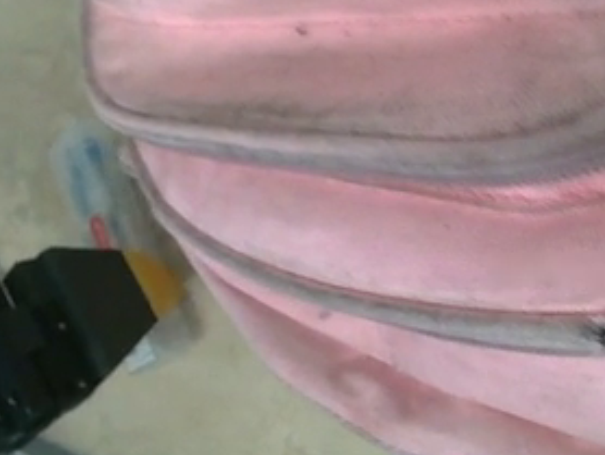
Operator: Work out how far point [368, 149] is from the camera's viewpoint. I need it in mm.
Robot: 197 millimetres
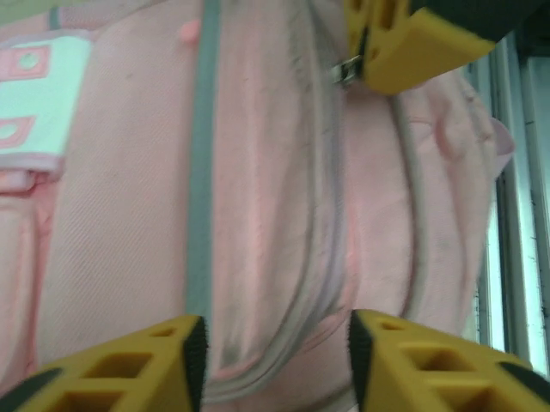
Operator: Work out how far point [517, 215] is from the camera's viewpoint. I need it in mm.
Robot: 237 millimetres
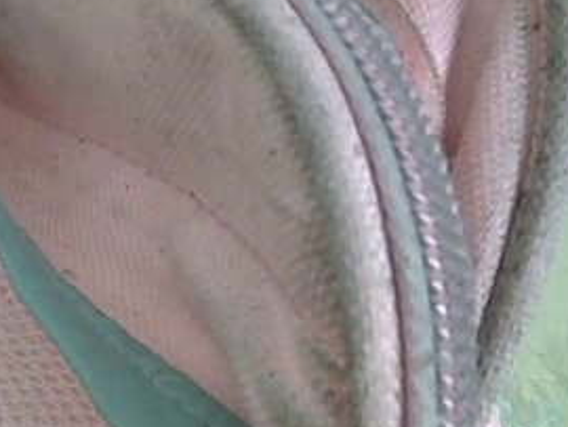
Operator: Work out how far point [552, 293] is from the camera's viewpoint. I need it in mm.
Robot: 340 millimetres
